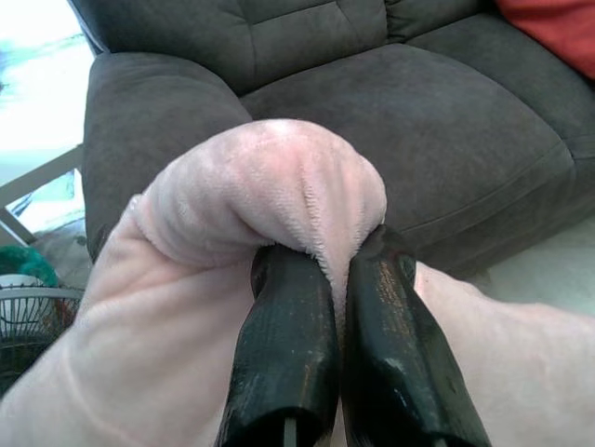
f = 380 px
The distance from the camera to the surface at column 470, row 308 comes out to 154mm.
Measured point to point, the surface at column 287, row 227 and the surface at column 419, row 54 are 908mm apart.
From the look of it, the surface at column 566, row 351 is 161mm from the camera.
